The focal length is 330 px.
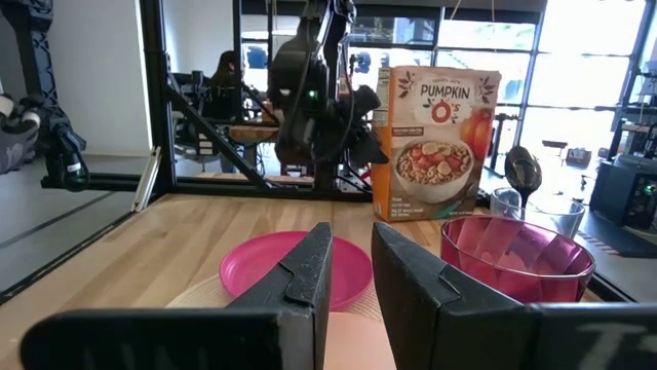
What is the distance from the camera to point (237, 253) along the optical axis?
460 millimetres

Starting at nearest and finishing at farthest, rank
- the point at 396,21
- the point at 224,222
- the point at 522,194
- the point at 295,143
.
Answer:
the point at 522,194, the point at 295,143, the point at 224,222, the point at 396,21

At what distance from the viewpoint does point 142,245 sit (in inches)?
20.38

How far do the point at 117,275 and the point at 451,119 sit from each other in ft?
1.989

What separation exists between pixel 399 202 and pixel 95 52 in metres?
4.642

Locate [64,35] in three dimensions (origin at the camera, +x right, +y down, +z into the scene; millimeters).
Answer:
(-3040, -1744, 3835)

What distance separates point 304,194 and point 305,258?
67.9 centimetres

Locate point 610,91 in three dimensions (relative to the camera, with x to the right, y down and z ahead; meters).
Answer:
(3.587, -1.177, 4.150)

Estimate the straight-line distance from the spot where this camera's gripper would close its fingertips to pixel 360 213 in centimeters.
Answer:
57.5

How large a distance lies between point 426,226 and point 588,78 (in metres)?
4.944

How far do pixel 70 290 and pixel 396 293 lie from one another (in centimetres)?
46.5

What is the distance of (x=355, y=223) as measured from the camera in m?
0.632

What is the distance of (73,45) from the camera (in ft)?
12.692

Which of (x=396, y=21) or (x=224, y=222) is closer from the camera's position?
(x=224, y=222)

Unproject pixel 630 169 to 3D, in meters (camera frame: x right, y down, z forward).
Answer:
(2.806, -0.151, 3.028)

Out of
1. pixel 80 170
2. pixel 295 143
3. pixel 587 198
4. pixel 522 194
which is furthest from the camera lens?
pixel 587 198

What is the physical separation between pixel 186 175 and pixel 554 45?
196.49 inches

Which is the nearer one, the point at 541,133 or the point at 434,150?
the point at 434,150

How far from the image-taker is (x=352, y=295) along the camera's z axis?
0.395 metres

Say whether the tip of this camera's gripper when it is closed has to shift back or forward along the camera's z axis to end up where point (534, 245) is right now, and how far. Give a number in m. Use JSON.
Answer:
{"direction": "forward", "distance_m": 0.133}

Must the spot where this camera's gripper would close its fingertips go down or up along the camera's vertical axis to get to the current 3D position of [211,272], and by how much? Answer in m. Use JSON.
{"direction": "down", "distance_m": 0.100}

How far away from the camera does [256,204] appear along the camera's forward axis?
718mm

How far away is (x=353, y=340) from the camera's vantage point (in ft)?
1.031

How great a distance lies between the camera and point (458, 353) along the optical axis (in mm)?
55

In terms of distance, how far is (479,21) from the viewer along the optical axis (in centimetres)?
431.8

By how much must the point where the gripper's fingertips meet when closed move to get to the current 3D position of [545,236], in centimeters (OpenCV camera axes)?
(14.8, 1.8, 12.8)

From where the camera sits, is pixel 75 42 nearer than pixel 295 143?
No
